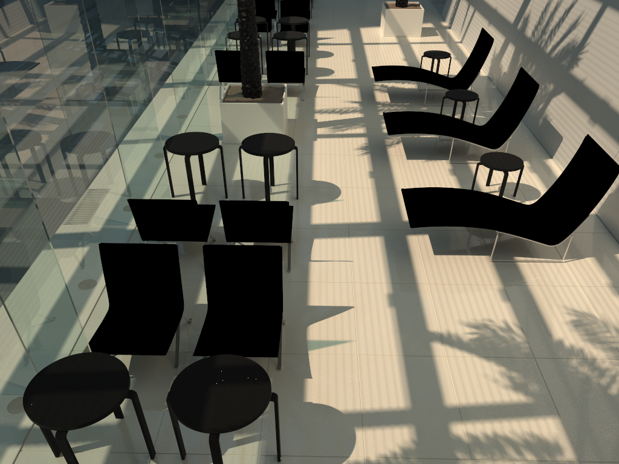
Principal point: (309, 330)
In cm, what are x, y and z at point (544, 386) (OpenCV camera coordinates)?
(206, 50, 462)

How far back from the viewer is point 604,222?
22.0 ft

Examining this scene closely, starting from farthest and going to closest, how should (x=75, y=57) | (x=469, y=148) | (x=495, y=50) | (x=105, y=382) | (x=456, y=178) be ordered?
(x=495, y=50) > (x=469, y=148) > (x=456, y=178) > (x=75, y=57) > (x=105, y=382)

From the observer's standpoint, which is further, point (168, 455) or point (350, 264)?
point (350, 264)

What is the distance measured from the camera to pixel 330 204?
7.09m

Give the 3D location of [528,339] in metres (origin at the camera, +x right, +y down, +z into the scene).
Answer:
(2.11, 0.09, 5.08)

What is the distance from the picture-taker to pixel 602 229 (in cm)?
664

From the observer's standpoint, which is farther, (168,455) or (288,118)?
(288,118)

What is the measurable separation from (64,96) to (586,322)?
5.38 m

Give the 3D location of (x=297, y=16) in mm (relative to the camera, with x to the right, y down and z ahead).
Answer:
(-314, -7952, 13365)

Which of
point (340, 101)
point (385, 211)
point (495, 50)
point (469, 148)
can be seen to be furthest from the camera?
point (495, 50)

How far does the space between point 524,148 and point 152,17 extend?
5914 mm

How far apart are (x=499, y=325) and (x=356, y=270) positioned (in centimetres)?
166

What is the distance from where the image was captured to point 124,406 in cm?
442

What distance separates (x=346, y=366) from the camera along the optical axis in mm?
4793

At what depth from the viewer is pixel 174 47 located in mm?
7857

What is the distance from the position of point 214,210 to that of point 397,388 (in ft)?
12.3

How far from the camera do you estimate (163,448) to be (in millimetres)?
4109

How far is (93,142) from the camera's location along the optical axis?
5.34 meters

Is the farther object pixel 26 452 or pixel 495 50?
pixel 495 50

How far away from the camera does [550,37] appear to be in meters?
9.01

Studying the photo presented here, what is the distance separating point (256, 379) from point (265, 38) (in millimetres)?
12992

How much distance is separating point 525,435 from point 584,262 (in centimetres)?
286
